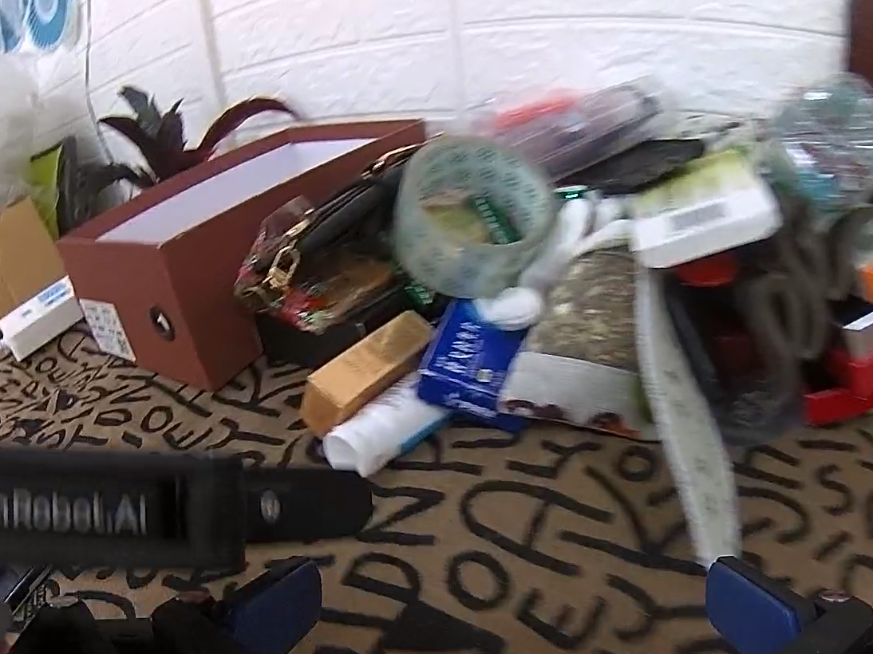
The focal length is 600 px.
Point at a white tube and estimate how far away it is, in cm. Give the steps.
Location: (386, 431)
Endpoints: (366, 405), (401, 454)
Apparent span = sqrt((401 - 366)^2 + (454 - 405)^2) = 60 px
Actual span: about 3.0 cm
Depth = focal length * actual span / apparent span = 600 * 3.0 / 60 = 30.0 cm
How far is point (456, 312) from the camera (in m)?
0.340
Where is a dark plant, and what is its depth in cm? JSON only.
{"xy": [167, 149], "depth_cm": 48.7}
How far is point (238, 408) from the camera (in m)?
0.345
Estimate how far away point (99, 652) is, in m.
0.063
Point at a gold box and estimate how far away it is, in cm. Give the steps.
Location: (366, 372)
Endpoints: (348, 347), (381, 394)
Apparent span = sqrt((381 - 348)^2 + (394 - 347)^2) = 57 px
Actual span: about 3.0 cm
Depth = focal length * actual span / apparent span = 600 * 3.0 / 57 = 31.6 cm
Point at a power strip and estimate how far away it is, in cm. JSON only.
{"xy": [39, 320], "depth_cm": 45.4}
